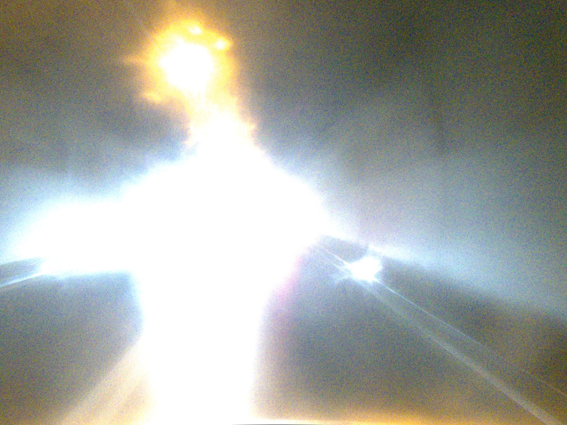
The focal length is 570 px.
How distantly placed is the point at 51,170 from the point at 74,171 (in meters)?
2.40

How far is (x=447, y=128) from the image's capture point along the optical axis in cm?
1198

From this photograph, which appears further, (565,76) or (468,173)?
(468,173)

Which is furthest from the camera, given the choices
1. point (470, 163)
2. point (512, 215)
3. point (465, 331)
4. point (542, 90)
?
point (470, 163)

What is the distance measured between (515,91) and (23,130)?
40.0 feet

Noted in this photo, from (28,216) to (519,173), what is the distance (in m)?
13.0

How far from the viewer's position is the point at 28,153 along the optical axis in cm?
1560

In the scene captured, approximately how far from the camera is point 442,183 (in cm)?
1266

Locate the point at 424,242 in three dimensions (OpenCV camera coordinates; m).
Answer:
(3.25, 0.66, 13.27)

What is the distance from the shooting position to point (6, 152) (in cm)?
1441

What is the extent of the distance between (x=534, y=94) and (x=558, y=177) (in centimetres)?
126

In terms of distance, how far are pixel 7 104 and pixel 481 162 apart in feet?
35.9

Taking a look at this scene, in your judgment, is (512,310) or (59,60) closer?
(512,310)

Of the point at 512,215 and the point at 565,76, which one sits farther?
the point at 512,215

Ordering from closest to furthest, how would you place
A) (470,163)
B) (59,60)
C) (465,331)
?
(465,331) → (470,163) → (59,60)

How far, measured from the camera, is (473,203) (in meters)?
10.9

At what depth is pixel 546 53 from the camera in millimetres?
7649

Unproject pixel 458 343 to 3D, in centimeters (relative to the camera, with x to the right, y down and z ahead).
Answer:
(205, 146, 674)

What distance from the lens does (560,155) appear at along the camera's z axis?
769 cm

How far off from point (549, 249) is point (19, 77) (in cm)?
1212

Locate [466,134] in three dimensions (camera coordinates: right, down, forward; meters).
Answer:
(3.48, -1.41, 10.89)

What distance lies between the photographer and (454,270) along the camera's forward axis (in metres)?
11.4

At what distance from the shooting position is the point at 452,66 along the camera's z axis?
10.8 metres
